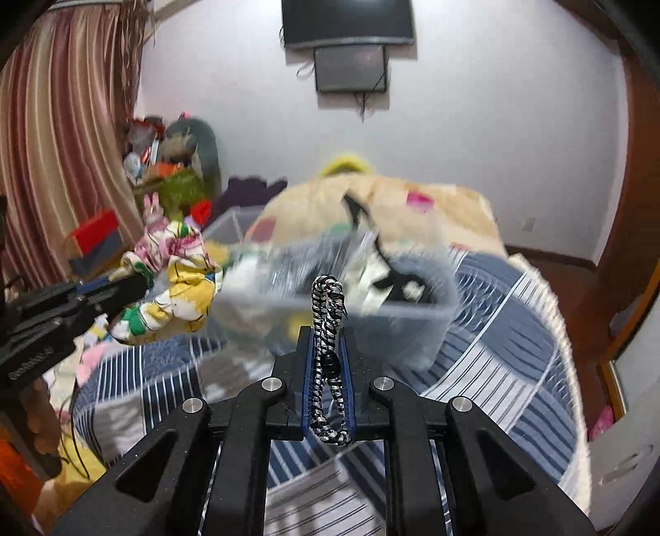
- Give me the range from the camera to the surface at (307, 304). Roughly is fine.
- Approximately 166 mm.
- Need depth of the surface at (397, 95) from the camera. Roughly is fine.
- Approximately 1121 mm.
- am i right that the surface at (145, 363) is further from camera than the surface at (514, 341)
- Yes.
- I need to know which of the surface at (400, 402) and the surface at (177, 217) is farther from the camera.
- The surface at (177, 217).
